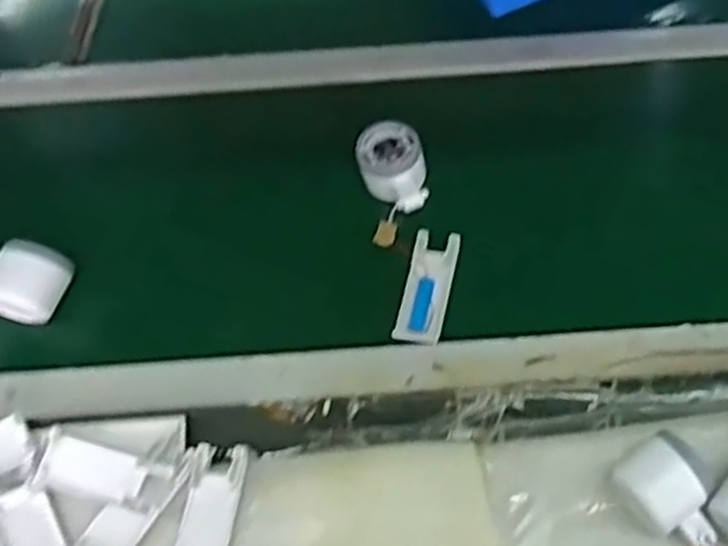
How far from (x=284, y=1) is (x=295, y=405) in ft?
1.882

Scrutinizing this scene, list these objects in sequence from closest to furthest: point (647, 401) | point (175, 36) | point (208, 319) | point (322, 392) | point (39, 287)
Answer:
point (647, 401) → point (322, 392) → point (39, 287) → point (208, 319) → point (175, 36)

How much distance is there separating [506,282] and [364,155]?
0.823 ft

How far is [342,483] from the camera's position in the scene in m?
0.610

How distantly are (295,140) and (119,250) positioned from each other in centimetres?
20.3

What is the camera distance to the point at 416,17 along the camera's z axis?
3.287 ft

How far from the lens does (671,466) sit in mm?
515

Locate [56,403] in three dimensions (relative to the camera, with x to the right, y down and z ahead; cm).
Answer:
(-24.3, 10.6, 69.4)

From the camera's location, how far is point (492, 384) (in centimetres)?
62.8

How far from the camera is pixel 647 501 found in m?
0.521

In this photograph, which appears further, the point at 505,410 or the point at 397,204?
the point at 397,204

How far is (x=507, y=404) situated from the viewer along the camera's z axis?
0.617 meters

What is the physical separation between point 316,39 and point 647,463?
0.705 m

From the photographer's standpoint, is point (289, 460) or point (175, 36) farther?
point (175, 36)

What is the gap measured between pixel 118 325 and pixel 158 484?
0.691ft

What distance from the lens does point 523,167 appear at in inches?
33.19

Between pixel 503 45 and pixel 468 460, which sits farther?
pixel 503 45

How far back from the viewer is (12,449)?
0.667m

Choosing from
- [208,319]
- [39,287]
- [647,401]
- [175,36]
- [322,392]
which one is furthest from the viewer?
[175,36]

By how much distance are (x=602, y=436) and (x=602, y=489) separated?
0.133ft

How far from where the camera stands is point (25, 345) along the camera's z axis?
768mm

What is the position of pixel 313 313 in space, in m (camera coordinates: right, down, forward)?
(-0.048, 0.041, 0.832)

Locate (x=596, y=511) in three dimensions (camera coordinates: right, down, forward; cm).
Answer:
(17.9, 18.3, 57.1)
